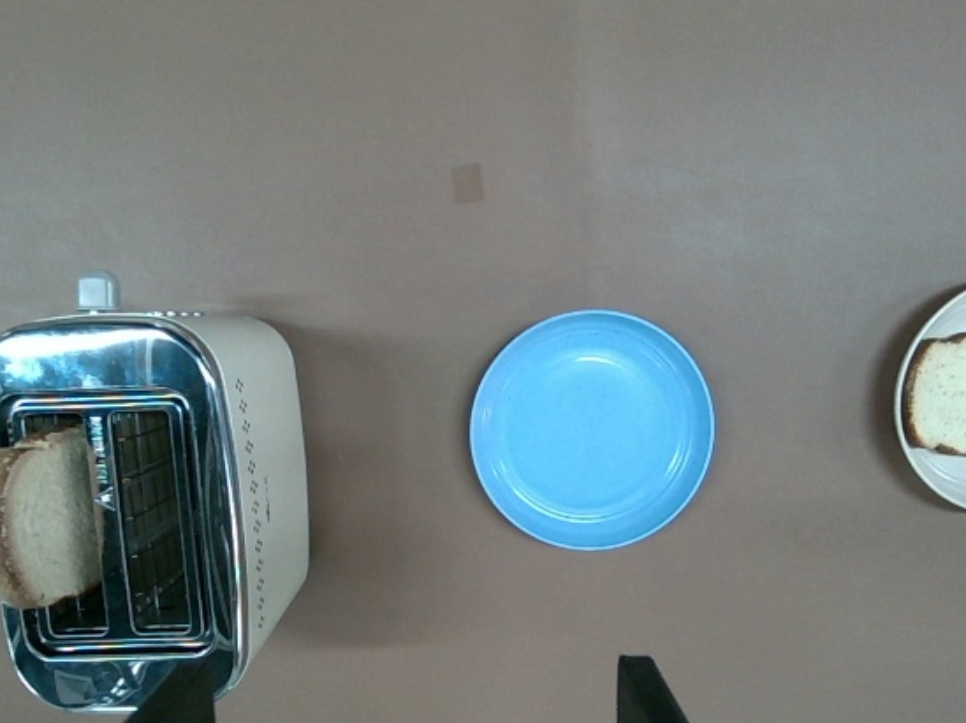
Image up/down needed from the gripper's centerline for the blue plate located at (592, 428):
Up.
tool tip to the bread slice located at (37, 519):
31.8 centimeters.
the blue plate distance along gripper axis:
41.0 centimeters.
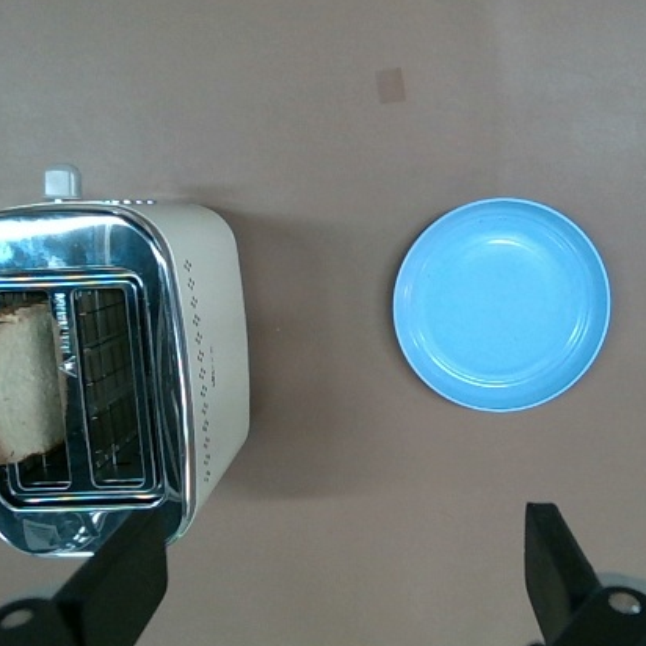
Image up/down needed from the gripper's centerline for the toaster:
Up.
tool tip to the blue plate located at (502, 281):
42.7 centimeters.
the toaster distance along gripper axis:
23.8 centimeters.
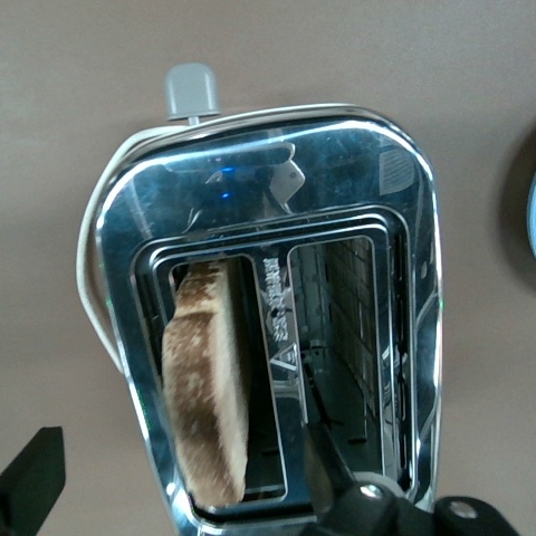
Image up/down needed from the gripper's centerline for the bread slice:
Up.
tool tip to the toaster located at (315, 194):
10.8 centimeters.
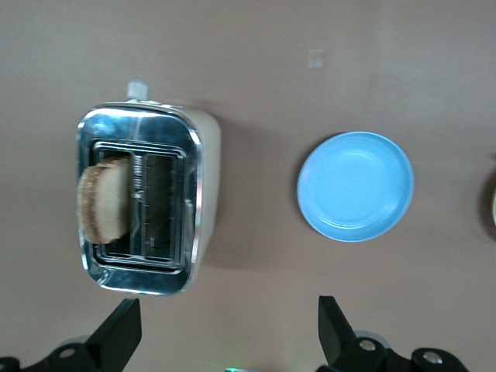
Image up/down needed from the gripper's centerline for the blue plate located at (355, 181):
Up.
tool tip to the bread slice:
23.6 centimeters.
